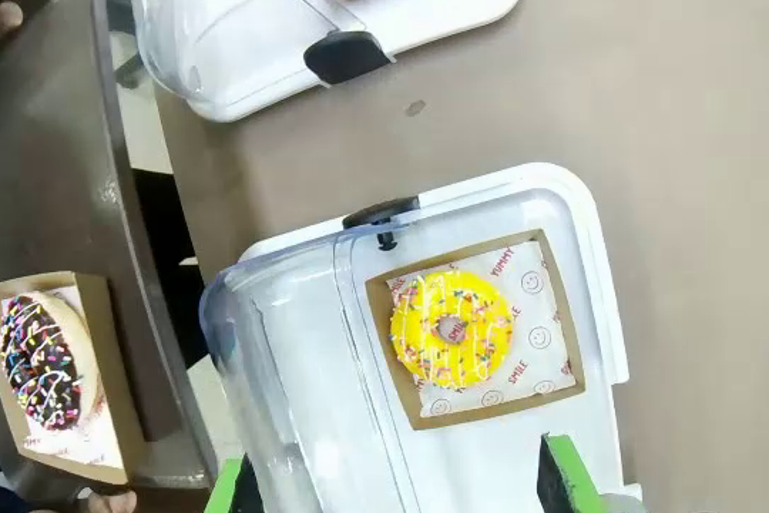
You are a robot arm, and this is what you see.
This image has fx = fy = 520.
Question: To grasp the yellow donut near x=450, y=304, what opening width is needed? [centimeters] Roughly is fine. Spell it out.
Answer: Nine centimetres

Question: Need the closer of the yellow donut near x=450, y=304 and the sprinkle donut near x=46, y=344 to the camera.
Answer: The sprinkle donut

